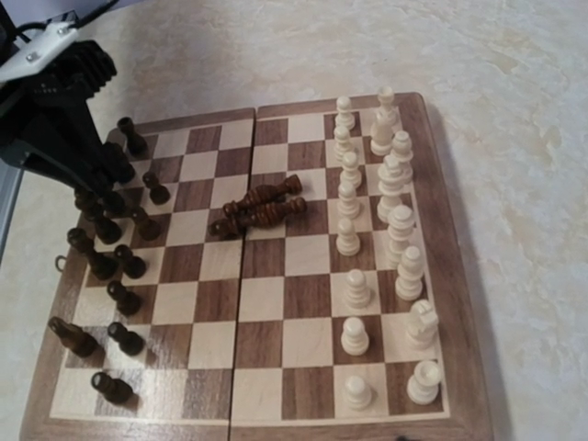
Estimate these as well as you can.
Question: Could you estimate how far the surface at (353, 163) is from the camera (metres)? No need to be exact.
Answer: Close to 0.32 m.

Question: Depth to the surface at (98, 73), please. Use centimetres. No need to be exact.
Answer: It's about 23 cm away.

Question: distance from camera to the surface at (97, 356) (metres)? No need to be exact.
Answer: 0.29 m from the camera.

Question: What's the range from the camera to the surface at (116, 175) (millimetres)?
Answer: It's 338 mm away.

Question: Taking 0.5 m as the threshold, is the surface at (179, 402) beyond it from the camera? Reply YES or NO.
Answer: NO.

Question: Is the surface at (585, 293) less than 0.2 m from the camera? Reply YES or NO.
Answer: NO.

